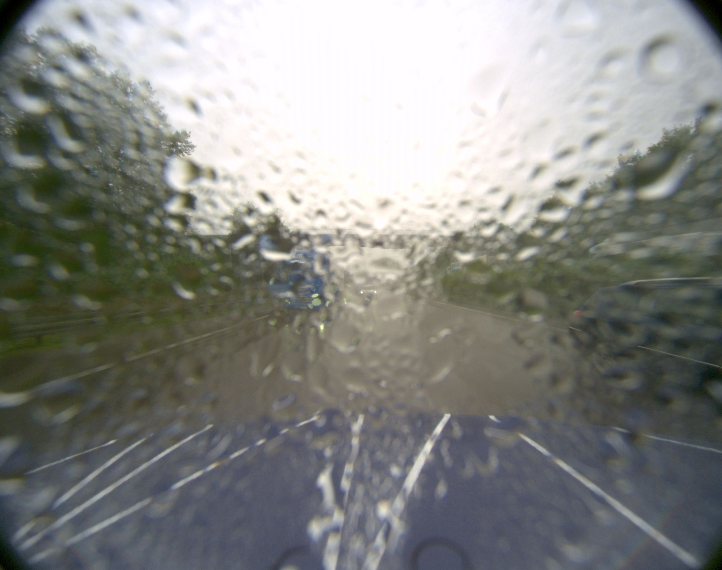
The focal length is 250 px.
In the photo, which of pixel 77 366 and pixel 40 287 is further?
pixel 40 287

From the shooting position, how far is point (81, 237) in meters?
15.9

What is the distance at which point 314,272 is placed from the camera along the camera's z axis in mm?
16965

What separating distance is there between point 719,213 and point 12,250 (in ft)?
175

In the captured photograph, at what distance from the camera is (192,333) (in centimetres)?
995

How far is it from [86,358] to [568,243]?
177ft

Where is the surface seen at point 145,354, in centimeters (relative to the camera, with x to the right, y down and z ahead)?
(-590, 181, 689)

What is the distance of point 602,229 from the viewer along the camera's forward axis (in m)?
32.4

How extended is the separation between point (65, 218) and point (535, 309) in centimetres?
2292

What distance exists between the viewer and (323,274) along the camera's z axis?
1493 cm

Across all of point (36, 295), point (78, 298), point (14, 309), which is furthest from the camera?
point (78, 298)

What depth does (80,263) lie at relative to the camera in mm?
14413

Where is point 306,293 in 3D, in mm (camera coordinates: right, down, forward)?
(-3256, 312, 14840)

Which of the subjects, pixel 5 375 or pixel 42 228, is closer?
pixel 5 375

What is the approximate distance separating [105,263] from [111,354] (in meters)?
15.7

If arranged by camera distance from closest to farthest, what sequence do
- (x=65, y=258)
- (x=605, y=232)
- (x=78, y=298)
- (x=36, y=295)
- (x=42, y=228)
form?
1. (x=36, y=295)
2. (x=78, y=298)
3. (x=65, y=258)
4. (x=42, y=228)
5. (x=605, y=232)

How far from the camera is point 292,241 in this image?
4419 cm

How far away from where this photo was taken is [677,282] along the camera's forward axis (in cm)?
619

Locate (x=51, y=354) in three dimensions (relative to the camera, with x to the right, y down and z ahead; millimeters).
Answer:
(-8841, 1894, 7205)

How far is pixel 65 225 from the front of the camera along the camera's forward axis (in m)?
14.6

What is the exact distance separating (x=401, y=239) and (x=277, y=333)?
137 ft

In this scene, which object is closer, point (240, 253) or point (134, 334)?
point (134, 334)

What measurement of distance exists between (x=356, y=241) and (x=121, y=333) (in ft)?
131
